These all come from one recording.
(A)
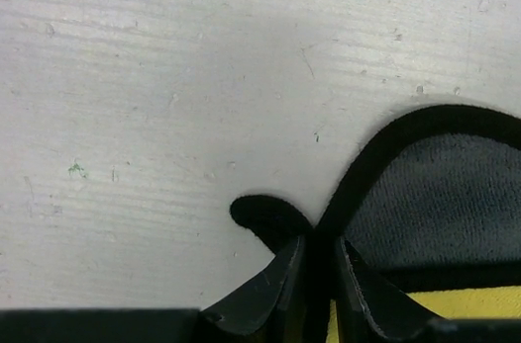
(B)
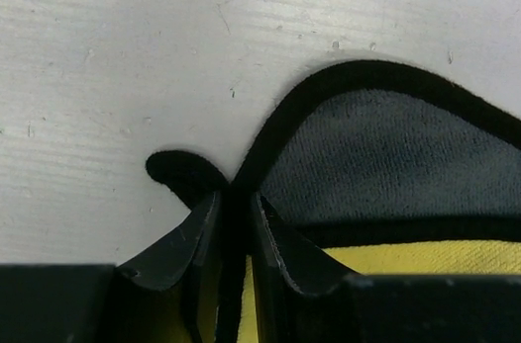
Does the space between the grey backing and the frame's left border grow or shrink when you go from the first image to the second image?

shrink

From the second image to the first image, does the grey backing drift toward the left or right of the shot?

right

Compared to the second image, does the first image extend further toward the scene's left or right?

left

